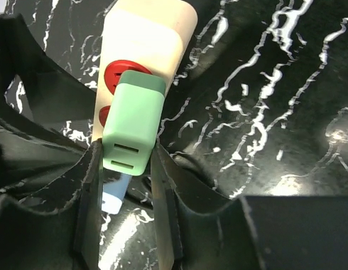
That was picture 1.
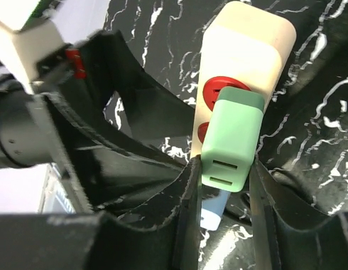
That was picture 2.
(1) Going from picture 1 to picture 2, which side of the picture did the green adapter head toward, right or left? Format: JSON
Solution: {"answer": "right"}
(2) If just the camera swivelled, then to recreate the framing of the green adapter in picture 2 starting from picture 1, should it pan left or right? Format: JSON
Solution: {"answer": "left"}
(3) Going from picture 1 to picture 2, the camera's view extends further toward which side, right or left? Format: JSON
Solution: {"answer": "left"}
